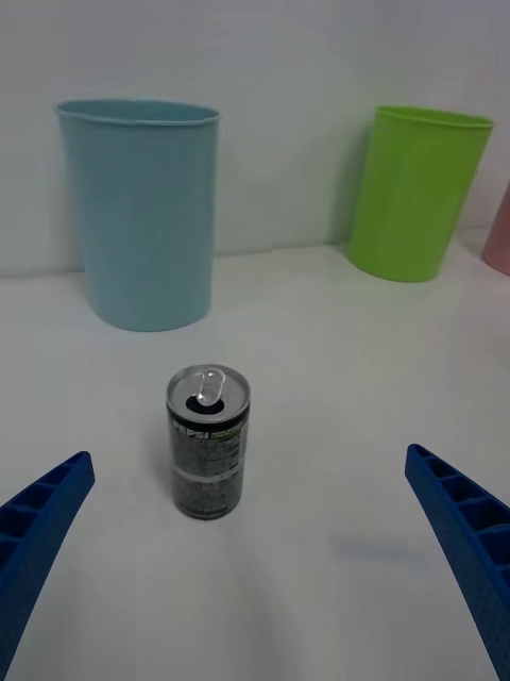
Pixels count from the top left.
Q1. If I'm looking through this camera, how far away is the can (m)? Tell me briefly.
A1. 0.244 m or so.

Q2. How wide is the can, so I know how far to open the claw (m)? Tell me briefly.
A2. Looks like 0.048 m.

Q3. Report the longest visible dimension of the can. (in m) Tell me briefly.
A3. It measures roughly 0.106 m.

